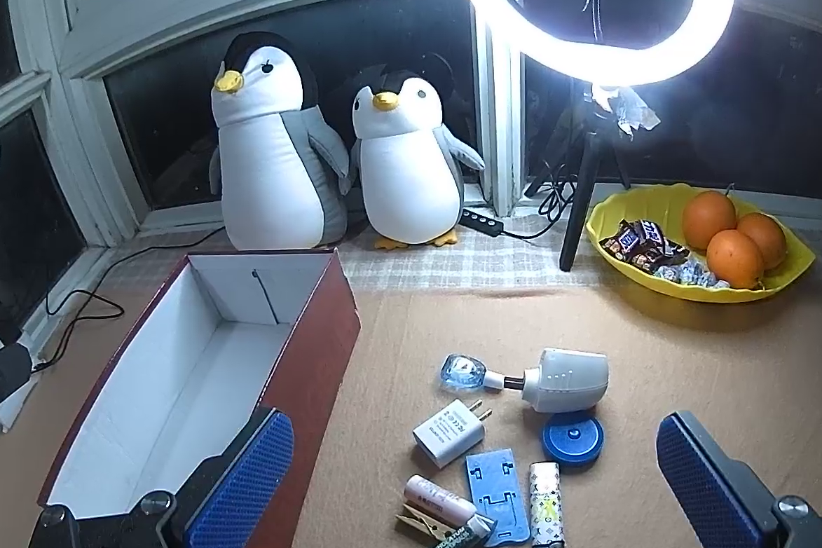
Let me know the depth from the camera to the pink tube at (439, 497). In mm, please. roughly 285 millimeters
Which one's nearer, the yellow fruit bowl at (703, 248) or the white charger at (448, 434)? the white charger
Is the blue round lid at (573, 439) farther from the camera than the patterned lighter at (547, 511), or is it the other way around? the blue round lid
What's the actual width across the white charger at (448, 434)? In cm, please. roughly 4.0 centimeters
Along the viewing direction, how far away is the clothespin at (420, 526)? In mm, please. roughly 275 millimeters
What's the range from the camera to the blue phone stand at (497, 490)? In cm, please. roughly 30.1 centimeters
